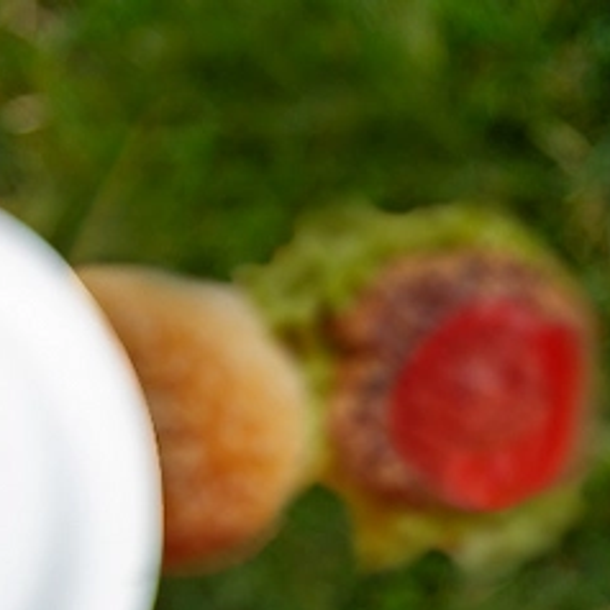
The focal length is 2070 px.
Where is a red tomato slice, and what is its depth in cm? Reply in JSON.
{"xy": [490, 403], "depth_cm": 73.0}
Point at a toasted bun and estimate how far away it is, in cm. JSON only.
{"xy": [211, 408], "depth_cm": 69.6}
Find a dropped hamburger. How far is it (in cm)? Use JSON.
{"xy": [367, 388], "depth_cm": 71.9}
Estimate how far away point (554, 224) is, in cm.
75.1
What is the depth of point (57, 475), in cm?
63.9
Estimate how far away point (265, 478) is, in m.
0.70
